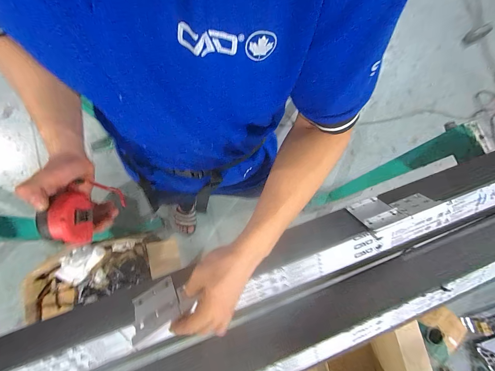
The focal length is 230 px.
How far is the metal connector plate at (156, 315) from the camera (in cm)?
36.7
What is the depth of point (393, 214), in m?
0.438
